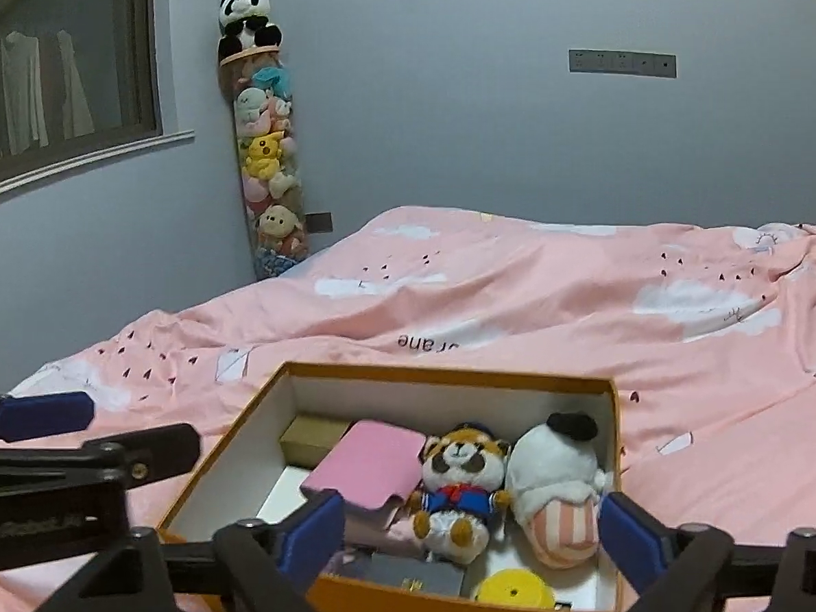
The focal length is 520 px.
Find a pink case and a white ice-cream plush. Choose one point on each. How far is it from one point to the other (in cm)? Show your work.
Pink case: at (374, 464), depth ≈ 41.0 cm
White ice-cream plush: at (557, 482), depth ≈ 37.4 cm
Gap across the image ≈ 14.3 cm
Depth gap = 41.0 − 37.4 = 3.6 cm
Straight-line distance = √(gap across the image² + depth gap²) = √(14.3² + 3.6²) = 14.7 cm
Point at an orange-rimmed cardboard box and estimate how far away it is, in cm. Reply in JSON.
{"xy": [244, 479], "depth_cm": 39.7}
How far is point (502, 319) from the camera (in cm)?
68.9
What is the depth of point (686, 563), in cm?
7.9
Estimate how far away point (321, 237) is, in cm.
226.0
